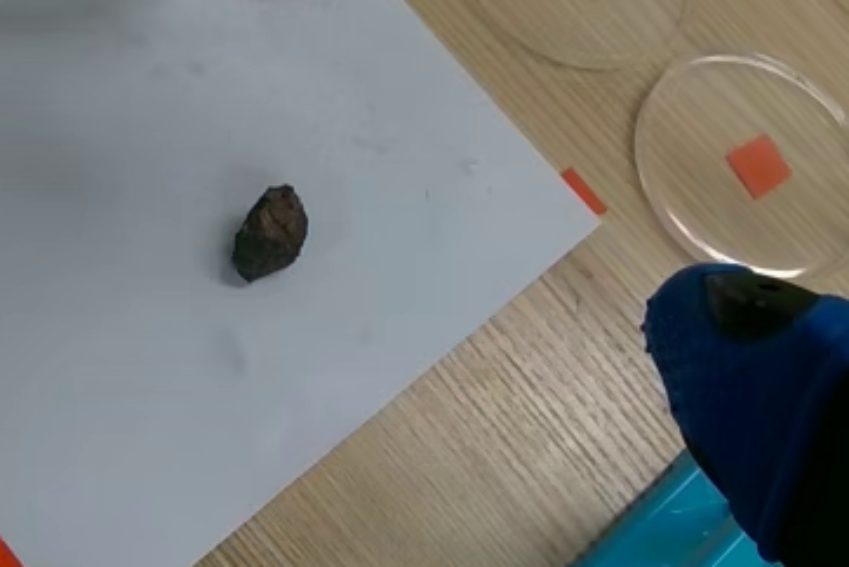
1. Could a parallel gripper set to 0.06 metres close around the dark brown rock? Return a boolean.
true
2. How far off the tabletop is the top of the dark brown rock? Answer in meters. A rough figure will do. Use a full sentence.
The top of the dark brown rock is 0.02 metres above the tabletop.
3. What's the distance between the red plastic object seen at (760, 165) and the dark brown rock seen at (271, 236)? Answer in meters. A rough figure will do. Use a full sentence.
From the red plastic object seen at (760, 165) to the dark brown rock seen at (271, 236) it is 0.18 metres.
